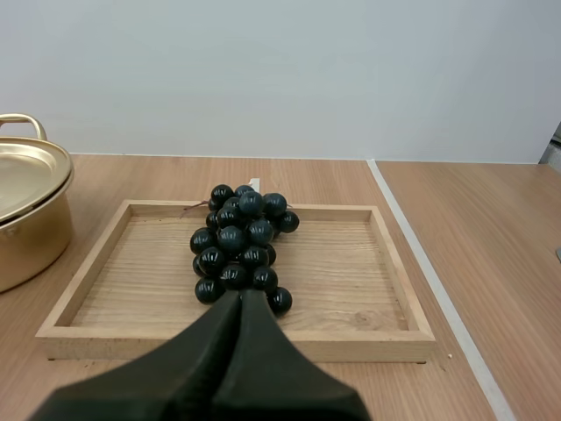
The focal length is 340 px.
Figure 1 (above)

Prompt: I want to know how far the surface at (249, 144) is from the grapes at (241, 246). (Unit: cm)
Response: 25.3 centimetres.

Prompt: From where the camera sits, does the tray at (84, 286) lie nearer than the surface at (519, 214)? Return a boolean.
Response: True

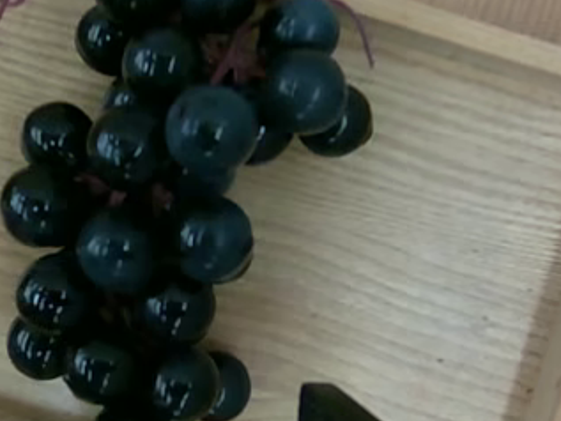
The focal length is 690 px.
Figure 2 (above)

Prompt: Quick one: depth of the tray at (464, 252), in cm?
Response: 22.3 centimetres.

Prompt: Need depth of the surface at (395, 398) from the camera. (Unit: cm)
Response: 22.0 centimetres.

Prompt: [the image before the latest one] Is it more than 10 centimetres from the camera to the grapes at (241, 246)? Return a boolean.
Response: True

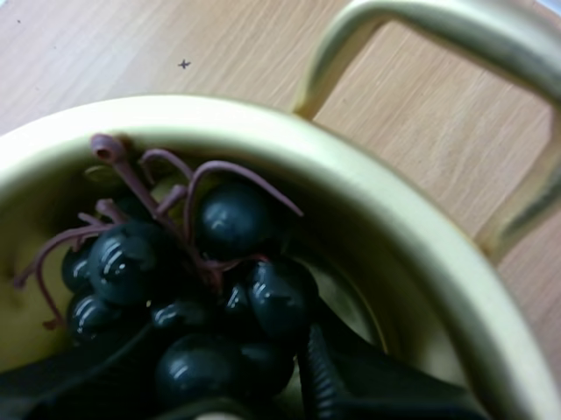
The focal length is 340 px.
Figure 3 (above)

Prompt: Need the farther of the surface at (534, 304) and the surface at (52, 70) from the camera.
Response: The surface at (52, 70).

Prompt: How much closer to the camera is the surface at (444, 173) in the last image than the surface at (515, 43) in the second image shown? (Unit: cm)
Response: 7.6 centimetres.

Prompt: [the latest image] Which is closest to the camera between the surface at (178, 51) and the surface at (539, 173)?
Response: The surface at (539, 173).

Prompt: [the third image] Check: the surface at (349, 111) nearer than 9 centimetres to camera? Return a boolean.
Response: False

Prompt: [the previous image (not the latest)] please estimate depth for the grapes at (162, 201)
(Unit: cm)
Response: 17.4 centimetres.

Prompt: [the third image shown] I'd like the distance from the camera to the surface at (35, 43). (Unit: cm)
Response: 16.0 centimetres.

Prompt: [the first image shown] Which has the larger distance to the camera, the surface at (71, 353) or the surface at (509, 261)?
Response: The surface at (509, 261).

